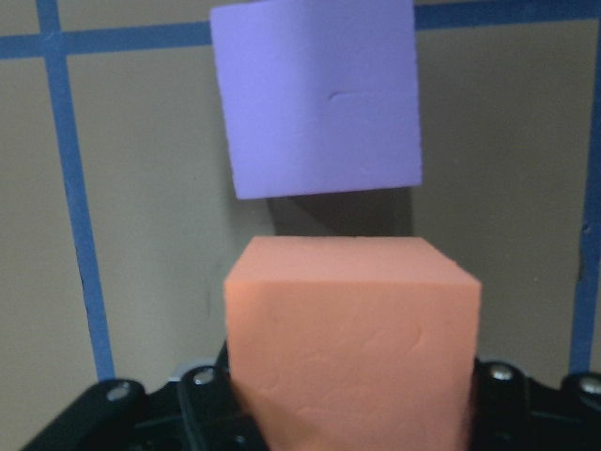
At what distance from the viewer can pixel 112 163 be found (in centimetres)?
20.5

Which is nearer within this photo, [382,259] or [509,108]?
[382,259]

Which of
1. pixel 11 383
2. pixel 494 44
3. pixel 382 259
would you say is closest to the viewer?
pixel 382 259

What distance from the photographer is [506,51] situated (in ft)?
0.609

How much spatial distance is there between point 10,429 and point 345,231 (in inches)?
8.49

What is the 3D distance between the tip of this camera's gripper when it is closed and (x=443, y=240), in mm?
75

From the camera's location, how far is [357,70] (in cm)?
13.2

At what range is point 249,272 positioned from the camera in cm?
11.3

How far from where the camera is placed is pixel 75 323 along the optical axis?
0.736ft

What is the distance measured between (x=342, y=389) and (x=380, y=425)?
14mm

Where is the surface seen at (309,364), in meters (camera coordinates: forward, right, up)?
(0.105, 0.000, -0.034)

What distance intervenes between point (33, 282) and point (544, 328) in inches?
9.97

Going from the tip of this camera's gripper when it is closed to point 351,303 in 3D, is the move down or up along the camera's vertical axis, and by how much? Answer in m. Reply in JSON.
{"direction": "up", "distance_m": 0.020}

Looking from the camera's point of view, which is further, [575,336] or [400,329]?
[575,336]

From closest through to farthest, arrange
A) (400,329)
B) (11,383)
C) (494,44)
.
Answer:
(400,329), (494,44), (11,383)

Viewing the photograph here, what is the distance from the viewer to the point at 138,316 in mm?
222

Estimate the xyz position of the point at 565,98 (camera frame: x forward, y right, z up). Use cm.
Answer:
(18.8, 11.1, 5.4)

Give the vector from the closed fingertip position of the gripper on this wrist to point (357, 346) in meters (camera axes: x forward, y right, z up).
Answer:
(-0.055, 0.000, 0.010)

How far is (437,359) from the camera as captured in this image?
105mm

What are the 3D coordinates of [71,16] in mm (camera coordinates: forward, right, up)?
(192, -104, 91)

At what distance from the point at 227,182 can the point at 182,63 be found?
56 millimetres

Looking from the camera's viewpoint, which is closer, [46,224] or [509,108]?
[509,108]

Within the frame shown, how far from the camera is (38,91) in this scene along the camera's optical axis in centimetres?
20.0

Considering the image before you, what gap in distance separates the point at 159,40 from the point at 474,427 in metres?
0.188

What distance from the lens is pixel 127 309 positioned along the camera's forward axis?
22.1 cm

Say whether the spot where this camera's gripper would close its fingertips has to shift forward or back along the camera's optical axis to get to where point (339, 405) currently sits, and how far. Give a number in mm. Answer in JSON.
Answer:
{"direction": "back", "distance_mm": 52}

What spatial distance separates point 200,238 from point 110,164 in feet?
0.177
